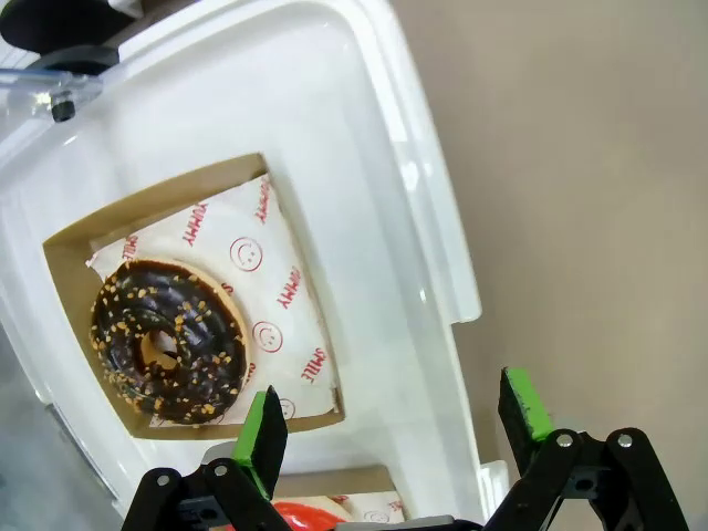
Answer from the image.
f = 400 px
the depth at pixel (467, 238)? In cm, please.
It's roughly 19.1 centimeters from the lens.
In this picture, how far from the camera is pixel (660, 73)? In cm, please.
Approximately 15.7 centimeters.
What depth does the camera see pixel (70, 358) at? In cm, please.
Roughly 22.9 centimeters.
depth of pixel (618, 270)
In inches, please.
I'd estimate 7.5 inches.
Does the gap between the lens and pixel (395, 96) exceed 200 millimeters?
nope
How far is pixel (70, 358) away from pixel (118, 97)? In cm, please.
Around 18.2 centimeters, point to point.
